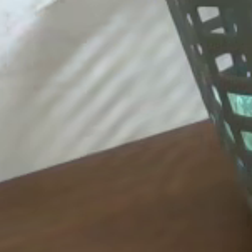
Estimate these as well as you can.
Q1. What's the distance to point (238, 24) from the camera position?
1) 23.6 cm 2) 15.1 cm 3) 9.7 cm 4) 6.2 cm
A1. 1

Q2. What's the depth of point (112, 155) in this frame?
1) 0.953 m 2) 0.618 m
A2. 2

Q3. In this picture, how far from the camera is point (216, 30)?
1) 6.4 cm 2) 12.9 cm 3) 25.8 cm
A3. 3

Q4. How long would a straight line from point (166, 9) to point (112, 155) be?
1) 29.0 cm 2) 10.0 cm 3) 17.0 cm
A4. 3

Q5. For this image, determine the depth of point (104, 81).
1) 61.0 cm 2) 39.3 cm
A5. 1

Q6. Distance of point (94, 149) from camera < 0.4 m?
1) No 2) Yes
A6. 1

